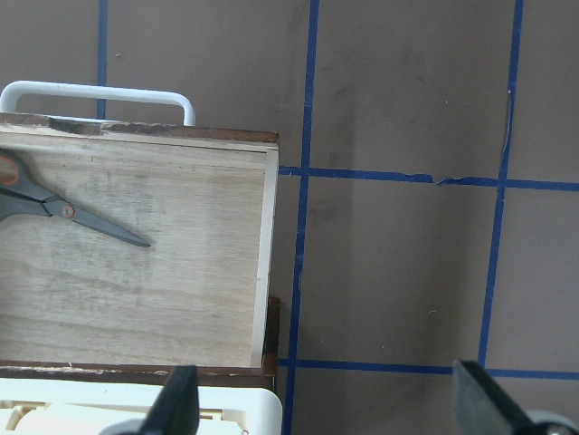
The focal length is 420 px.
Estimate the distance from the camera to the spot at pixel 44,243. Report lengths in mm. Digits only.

390

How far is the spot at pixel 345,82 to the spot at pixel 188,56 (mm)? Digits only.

183

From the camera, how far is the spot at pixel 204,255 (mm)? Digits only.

392

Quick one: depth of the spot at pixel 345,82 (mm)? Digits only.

488

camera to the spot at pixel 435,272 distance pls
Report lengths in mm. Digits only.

513

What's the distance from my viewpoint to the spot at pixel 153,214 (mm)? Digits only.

392

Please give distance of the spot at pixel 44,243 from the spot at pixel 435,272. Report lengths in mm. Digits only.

426

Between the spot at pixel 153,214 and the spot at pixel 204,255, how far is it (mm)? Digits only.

61

